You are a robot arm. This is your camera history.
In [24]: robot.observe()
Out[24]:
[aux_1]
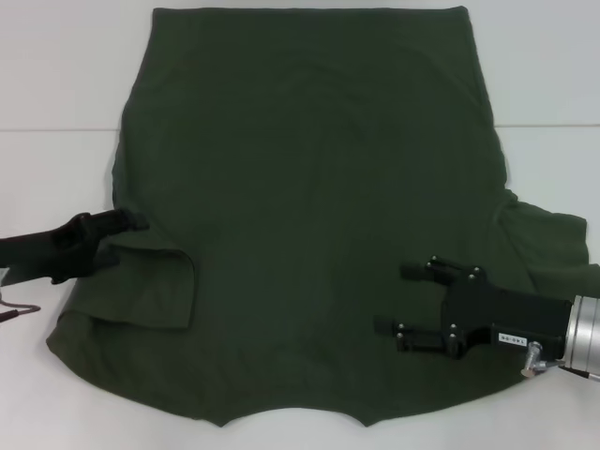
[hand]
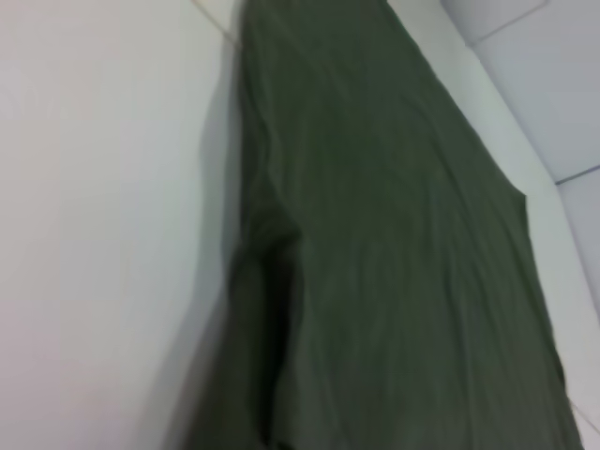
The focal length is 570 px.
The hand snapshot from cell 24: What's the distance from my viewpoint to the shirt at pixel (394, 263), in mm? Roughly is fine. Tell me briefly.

Close to 375 millimeters.

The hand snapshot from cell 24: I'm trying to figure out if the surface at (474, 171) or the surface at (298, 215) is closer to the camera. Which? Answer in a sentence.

I'd say the surface at (298, 215).

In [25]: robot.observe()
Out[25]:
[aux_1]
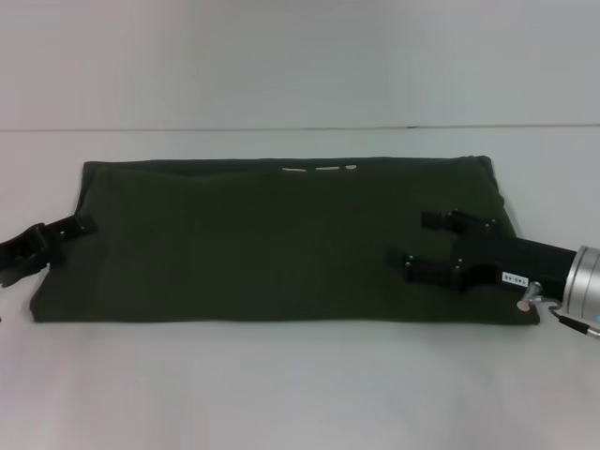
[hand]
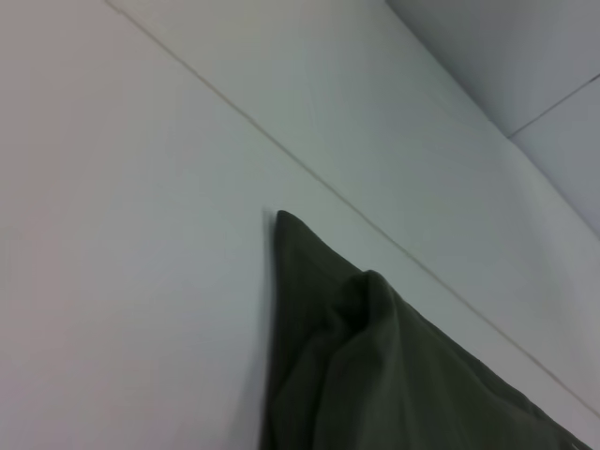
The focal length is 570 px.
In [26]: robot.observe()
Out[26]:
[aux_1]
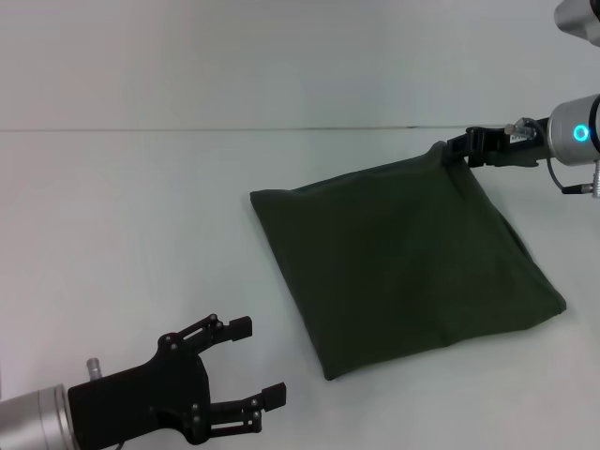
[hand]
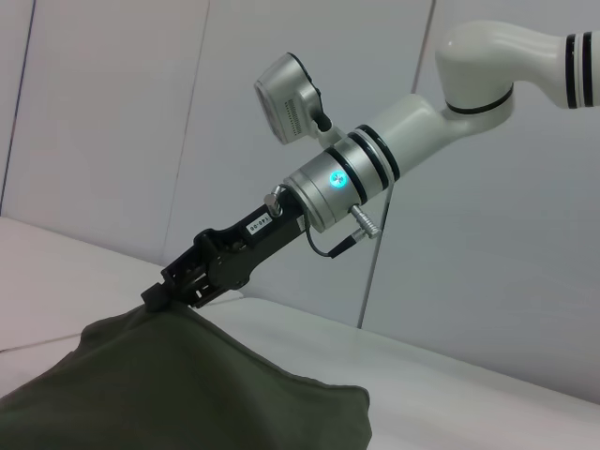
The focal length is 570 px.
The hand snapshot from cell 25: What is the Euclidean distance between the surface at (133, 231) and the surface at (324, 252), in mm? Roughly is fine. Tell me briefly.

Somewhere around 122 millimeters.

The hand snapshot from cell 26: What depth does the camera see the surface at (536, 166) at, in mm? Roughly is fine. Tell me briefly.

768 millimeters or so.

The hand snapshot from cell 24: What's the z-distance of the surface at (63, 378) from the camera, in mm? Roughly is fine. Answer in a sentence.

It's 167 millimeters away.

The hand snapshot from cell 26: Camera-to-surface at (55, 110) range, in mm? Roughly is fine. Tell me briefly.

1081 millimeters.

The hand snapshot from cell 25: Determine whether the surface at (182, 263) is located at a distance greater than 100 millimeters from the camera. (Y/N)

Y

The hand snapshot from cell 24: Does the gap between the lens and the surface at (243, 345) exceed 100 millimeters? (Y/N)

Y

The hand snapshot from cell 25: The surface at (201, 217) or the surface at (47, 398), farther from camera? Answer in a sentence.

The farther one is the surface at (201, 217).

